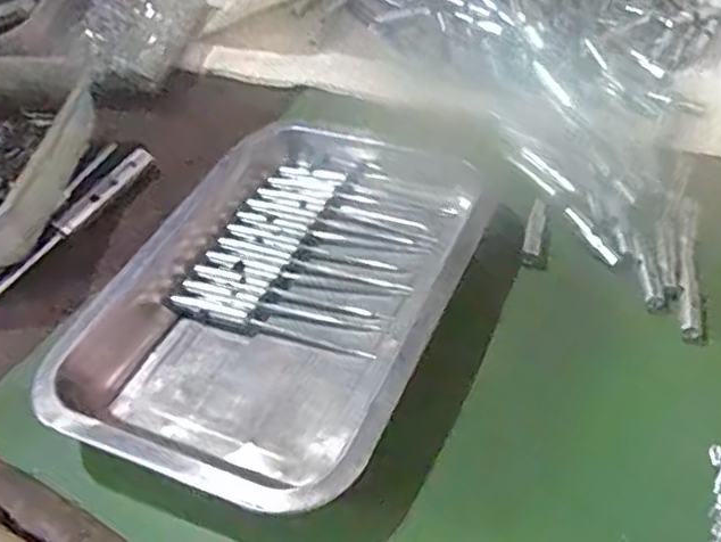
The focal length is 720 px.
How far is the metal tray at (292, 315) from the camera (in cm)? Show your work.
Endpoints: (355, 130), (179, 483)
Actual size ≈ 23.3 cm
Size in pixels = sqrt((355 - 179)^2 + (483 - 130)^2) = 394 px
Distance from the camera = focal length * actual size / size in pixels = 720 * 23.3 / 394 = 42.6 cm
